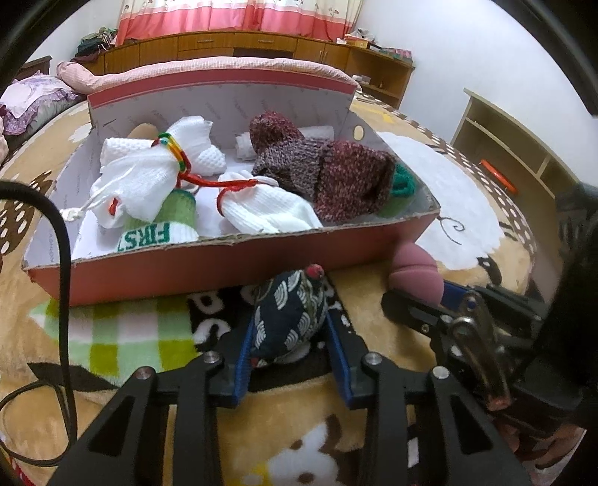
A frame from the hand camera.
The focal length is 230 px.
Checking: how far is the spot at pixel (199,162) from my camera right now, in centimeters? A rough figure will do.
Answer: 16
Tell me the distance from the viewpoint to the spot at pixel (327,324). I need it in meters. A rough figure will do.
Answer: 0.11
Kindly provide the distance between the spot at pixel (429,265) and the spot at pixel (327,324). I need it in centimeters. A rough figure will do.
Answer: 8
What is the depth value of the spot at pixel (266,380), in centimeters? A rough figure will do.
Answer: 10
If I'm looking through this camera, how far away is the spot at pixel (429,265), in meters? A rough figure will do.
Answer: 0.12
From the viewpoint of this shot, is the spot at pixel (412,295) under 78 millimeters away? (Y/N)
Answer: N
